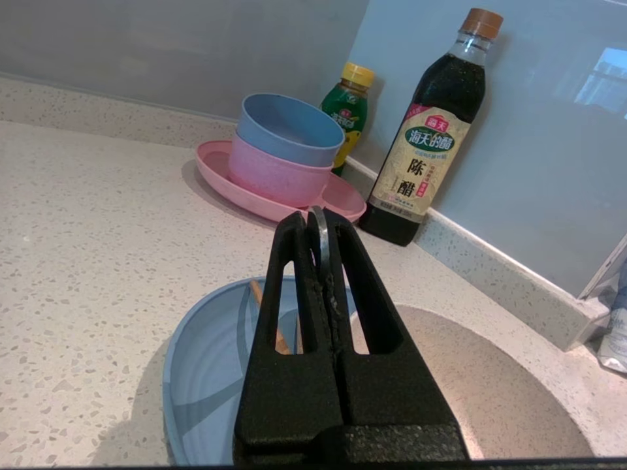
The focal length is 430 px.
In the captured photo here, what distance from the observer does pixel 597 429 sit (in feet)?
1.027

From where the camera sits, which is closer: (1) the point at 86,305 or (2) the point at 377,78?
(1) the point at 86,305

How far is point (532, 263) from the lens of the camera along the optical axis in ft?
1.487

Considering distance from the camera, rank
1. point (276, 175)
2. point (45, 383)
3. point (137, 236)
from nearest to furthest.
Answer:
point (45, 383)
point (137, 236)
point (276, 175)

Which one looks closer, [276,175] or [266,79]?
[276,175]

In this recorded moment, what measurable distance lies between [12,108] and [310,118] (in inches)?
12.47

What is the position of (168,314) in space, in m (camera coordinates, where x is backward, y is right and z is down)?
(-0.248, -0.088, 0.048)

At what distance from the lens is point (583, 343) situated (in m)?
0.423

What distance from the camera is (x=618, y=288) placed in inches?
16.89

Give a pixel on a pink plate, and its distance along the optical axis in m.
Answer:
(345, 199), 0.520 m

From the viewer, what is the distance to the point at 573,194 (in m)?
0.423

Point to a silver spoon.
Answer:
[322, 238]

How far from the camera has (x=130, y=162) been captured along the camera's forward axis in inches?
17.09

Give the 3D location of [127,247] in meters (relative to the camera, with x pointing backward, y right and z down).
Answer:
(-0.293, -0.134, 0.009)

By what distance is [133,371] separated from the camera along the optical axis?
201mm

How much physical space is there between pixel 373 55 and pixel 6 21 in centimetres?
43.4

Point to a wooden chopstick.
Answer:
[258, 297]

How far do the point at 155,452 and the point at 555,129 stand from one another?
0.442 metres

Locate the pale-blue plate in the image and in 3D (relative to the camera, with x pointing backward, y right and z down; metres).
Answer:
[211,365], at (-0.202, -0.050, 0.063)

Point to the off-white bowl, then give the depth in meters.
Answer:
(492, 385), 0.228 meters

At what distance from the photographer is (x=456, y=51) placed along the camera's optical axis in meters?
0.440

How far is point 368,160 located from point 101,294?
44.6 centimetres
